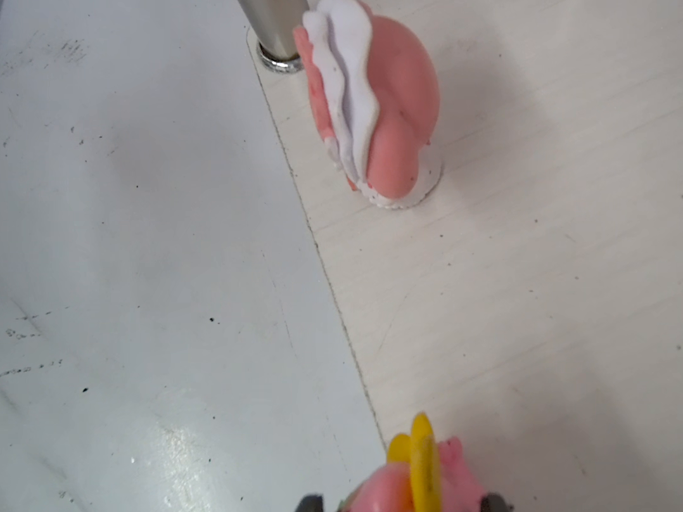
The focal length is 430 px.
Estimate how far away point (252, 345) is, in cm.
22.0
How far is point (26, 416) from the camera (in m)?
0.23
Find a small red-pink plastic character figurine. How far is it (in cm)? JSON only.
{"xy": [373, 84], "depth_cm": 10.7}
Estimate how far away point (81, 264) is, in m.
0.25
